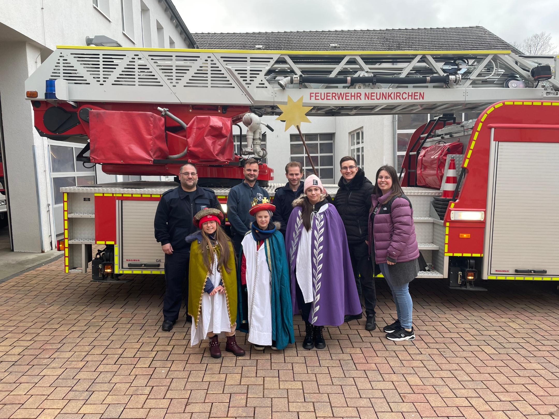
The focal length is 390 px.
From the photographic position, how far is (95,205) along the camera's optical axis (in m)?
4.81

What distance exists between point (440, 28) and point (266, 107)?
1917 centimetres

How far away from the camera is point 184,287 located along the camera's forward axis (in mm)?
5031

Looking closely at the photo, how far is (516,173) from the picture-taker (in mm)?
4598

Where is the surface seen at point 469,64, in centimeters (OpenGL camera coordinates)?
(262, 201, -541)

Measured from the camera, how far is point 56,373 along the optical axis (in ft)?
11.3

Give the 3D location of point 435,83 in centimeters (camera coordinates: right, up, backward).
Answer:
(202, 163, -506)

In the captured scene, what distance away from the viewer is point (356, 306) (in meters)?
3.91

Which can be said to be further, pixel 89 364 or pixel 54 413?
pixel 89 364

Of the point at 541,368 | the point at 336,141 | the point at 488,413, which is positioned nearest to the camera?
the point at 488,413

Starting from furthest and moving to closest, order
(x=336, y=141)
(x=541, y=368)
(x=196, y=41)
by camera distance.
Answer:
(x=196, y=41) → (x=336, y=141) → (x=541, y=368)

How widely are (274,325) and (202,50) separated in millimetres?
3513

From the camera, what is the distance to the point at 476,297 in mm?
5492

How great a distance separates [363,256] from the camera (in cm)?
433

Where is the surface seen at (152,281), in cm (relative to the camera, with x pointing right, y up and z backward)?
(-203, -116, -626)

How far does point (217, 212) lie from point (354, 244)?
155cm

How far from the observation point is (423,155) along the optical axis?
624 cm

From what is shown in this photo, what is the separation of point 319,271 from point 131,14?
13003 millimetres

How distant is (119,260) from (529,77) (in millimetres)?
5702

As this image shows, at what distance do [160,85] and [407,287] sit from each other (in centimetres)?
378

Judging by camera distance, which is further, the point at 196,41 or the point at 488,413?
the point at 196,41

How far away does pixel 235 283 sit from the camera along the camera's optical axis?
368cm

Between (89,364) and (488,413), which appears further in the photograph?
(89,364)
